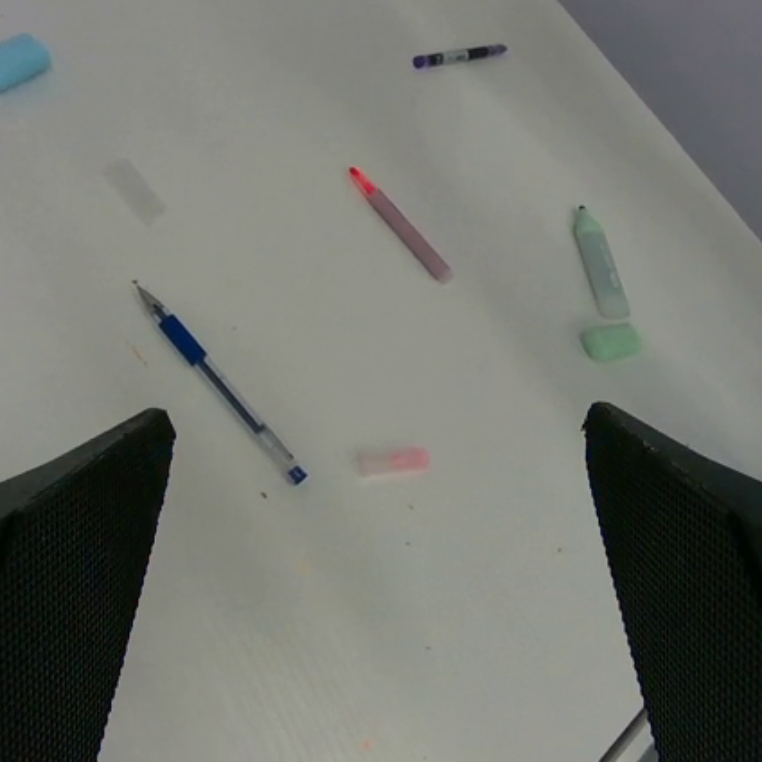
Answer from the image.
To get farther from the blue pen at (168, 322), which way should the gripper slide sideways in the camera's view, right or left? Right
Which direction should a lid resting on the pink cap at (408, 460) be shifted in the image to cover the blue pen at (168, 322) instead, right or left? Left
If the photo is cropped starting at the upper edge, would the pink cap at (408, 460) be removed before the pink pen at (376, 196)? No
